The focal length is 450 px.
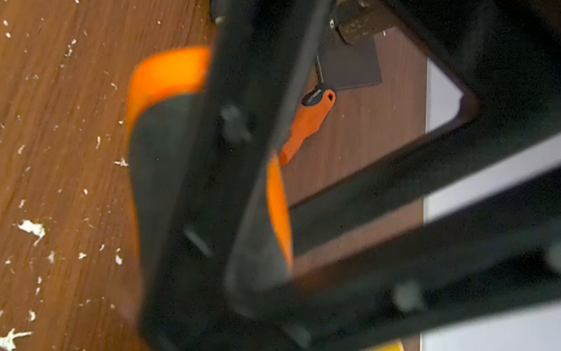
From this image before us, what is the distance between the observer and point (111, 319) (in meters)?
0.277

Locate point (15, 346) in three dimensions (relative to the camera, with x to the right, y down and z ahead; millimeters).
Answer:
(-145, 87, 228)

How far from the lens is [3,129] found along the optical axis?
0.243m

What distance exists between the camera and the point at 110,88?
1.008 ft

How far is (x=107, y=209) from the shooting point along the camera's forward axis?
0.288 metres

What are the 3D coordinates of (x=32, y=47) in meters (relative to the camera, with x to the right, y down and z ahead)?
(-0.155, -0.075, 0.265)

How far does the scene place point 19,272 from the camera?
23.6 cm

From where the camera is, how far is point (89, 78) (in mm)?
295

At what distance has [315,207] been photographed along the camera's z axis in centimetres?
10.8

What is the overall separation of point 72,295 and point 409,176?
0.229 m

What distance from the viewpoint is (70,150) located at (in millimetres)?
274

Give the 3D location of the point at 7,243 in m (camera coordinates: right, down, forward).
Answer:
(-0.153, 0.036, 0.234)

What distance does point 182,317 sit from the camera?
0.068 m
